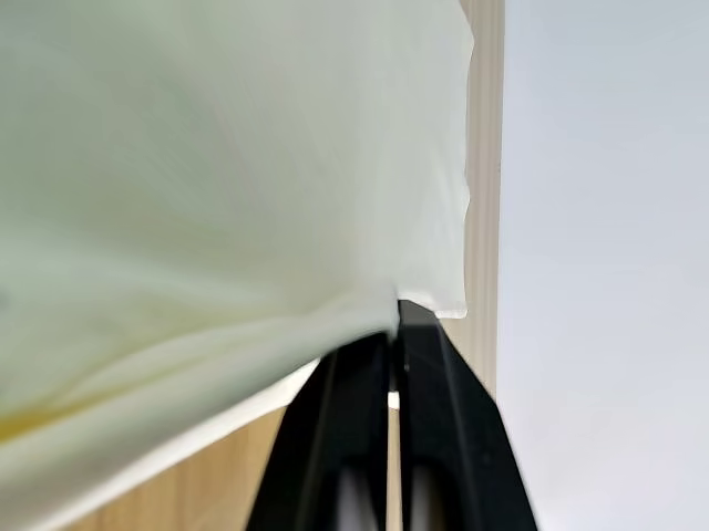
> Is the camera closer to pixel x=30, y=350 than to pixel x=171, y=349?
yep
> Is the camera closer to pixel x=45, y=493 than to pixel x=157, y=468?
yep
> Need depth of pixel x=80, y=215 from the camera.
It's 11.0 cm away.
